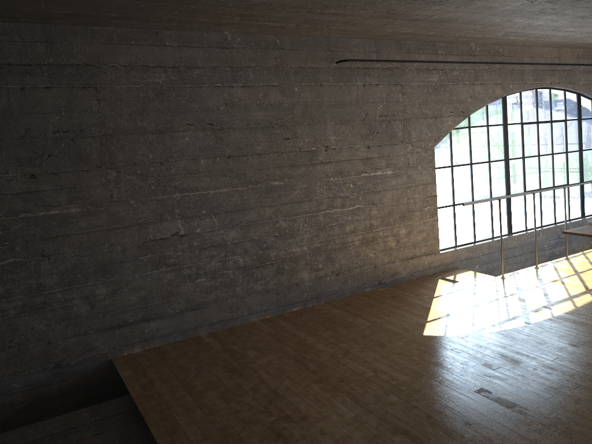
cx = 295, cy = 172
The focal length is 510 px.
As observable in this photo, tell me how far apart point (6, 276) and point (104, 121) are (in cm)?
128

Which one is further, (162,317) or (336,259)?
(336,259)

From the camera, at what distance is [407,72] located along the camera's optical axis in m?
5.33

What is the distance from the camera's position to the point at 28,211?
142 inches

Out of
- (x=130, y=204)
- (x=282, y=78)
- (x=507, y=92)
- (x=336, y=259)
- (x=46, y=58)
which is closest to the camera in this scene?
(x=46, y=58)

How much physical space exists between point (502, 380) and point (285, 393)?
1340mm

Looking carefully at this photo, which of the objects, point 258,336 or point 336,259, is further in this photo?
point 336,259

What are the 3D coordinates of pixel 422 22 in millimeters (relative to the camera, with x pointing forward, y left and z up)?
(4499, -1119, 1319)

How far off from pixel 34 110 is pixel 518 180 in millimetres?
32864

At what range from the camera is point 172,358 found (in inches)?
151

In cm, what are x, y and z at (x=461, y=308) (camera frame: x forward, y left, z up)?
(446, -145, -119)

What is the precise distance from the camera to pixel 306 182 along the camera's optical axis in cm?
474

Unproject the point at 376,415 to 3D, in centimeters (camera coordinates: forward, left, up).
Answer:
(285, -45, -136)

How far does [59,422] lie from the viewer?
10.4ft

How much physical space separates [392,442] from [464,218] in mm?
19763

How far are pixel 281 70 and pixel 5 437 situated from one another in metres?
3.35

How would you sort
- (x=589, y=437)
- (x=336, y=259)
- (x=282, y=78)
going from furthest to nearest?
(x=336, y=259)
(x=282, y=78)
(x=589, y=437)

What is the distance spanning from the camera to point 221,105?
14.1ft

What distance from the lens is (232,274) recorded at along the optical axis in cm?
440

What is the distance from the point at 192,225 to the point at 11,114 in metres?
1.55

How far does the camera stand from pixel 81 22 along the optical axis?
3662mm

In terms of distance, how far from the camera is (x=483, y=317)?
4.22 metres

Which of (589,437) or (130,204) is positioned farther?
(130,204)
